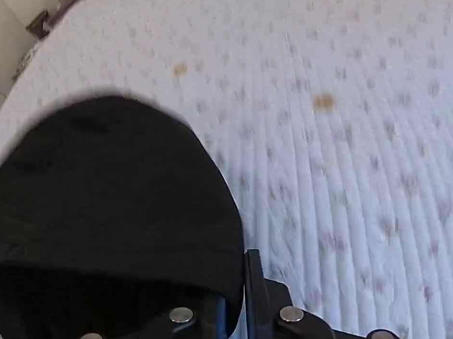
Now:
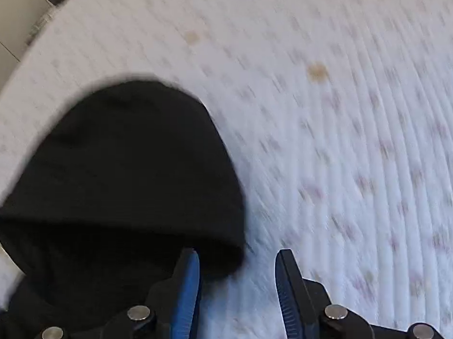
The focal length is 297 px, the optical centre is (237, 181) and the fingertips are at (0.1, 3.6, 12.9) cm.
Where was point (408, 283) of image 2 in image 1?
[444, 332]
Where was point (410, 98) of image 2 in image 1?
[427, 123]
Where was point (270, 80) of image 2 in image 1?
[272, 114]
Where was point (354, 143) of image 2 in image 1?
[373, 181]
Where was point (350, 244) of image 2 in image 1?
[380, 297]
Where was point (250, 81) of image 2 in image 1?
[250, 116]
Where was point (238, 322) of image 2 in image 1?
out of view
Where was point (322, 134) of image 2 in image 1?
[337, 173]
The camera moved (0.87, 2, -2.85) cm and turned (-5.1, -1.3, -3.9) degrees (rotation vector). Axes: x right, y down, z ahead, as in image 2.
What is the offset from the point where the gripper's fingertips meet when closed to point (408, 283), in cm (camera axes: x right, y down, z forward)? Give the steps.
Same point in image 1: (444, 332)
Lens distortion: too large to triangulate
Depth ≈ 16.0 cm
Right of the camera ≈ 11.0 cm
Down from the camera ≈ 6.6 cm
From the fingertips = (right, down, depth) - fingertips = (11.0, 6.6, 16.0) - (0.1, 3.6, 12.9) = (10.9, 3.0, 3.1) cm
Between the fingers? no
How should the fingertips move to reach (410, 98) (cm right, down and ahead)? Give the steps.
Same point in image 1: (427, 123)
Lens distortion: too large to triangulate
Depth ≈ 21.8 cm
Right of the camera ≈ 15.0 cm
Down from the camera ≈ -7.2 cm
From the fingertips = (right, down, depth) - fingertips = (15.0, -7.2, 21.8) - (0.1, 3.6, 12.9) = (14.9, -10.8, 8.9) cm
Between the fingers? no
